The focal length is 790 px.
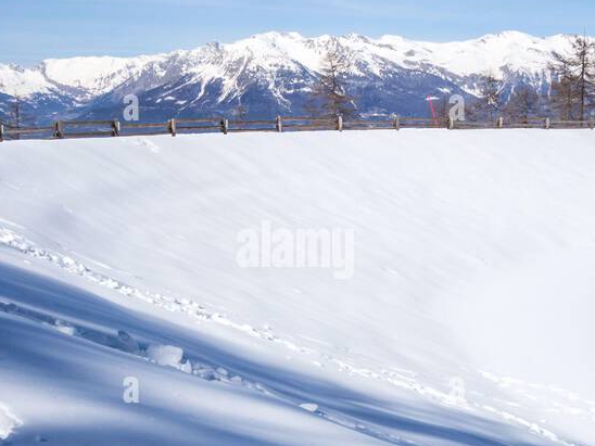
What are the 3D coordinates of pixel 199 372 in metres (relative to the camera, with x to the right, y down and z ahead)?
(-1.18, 1.81, 9.39)

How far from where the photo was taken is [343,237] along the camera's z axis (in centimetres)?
2840

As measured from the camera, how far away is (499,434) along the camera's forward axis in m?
12.0

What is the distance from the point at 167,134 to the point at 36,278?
26.1 m

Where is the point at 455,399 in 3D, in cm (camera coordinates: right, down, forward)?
(293, 329, 1442)

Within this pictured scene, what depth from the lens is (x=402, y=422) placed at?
33.9ft

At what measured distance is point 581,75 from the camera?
245ft

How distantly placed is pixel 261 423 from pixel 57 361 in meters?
2.01

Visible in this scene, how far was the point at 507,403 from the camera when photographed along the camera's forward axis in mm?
15150

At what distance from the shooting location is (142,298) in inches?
602

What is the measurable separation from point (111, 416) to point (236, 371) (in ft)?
14.9

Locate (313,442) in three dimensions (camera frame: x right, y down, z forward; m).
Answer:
(0.14, 2.01, 7.07)

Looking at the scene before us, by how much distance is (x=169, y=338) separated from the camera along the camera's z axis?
38.5 ft

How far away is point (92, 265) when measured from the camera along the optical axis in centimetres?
1781

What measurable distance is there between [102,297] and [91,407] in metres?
7.74

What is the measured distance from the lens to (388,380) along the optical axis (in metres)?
14.4
